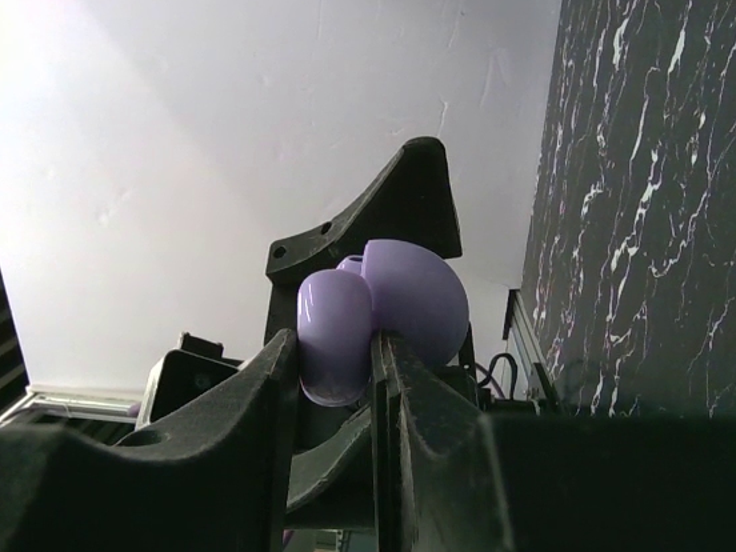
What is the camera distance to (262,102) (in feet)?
2.606

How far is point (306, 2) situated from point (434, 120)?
0.245 m

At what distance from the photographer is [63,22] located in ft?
2.570

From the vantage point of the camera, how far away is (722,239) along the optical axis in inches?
11.14

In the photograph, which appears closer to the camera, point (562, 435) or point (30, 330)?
point (562, 435)

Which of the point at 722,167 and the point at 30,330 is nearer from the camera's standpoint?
the point at 722,167

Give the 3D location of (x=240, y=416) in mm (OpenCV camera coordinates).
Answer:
(-20, 22, 82)

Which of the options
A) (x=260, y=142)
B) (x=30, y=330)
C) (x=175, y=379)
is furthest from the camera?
(x=30, y=330)

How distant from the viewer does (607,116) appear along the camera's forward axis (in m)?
0.477

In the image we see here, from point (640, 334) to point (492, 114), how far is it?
1.557 feet

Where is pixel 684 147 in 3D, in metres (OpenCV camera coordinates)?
(0.201, -0.082, 0.330)

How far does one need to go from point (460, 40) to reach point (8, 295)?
928mm

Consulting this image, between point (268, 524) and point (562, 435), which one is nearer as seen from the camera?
point (562, 435)

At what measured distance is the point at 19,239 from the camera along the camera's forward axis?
93.6 cm

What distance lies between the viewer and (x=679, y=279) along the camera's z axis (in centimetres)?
32.6

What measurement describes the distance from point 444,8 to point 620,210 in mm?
437

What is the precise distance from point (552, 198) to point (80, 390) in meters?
0.961

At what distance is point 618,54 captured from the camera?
1.514ft

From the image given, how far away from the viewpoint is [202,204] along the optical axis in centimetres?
86.9

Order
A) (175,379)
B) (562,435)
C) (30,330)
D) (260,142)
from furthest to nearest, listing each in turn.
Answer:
1. (30,330)
2. (260,142)
3. (175,379)
4. (562,435)

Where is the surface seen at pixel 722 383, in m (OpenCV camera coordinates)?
(0.186, 0.056, 0.272)

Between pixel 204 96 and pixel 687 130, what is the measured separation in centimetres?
67.9

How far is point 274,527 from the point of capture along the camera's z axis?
3.67 inches
